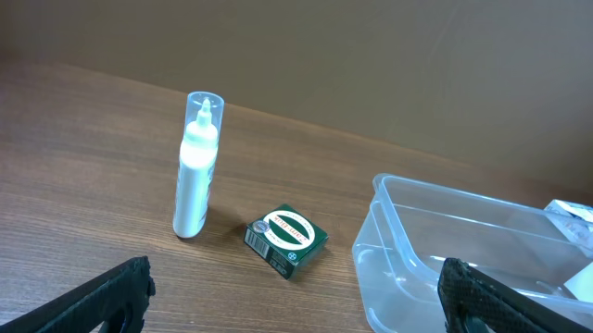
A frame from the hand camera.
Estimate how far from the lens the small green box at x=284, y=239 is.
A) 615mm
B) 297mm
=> B
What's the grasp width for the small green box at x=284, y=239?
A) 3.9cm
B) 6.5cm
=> B
